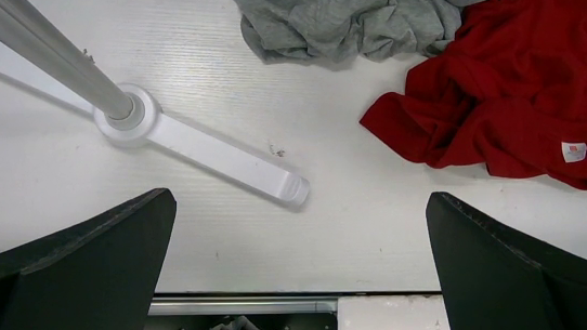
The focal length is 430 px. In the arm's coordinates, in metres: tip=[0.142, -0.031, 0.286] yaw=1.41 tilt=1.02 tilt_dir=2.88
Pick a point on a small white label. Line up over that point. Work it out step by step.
Small white label: at (574, 152)
Where the gripper would land: (267, 203)
Gap right in the image ≈ 0.320 m
Gap up in the image ≈ 0.053 m
Image right, in the arm's axes = (cos(yaw), sin(yaw)) = (cos(1.41), sin(1.41)) = (0.160, 0.987)
Image up, in the arm's axes = (-sin(yaw), cos(yaw)) = (-0.987, 0.160)
Move = gap right * image right + gap up * image up = 0.320 * (0.160, 0.987) + 0.053 * (-0.987, 0.160) = (-0.001, 0.324) m
Goal = tip + move = (0.142, -0.031) + (-0.001, 0.324) = (0.141, 0.293) m
Distance to move = sqrt((-0.001)^2 + 0.324^2) = 0.324 m
Lined up before moving (within 0.02 m)? 0.324 >= 0.02, so no
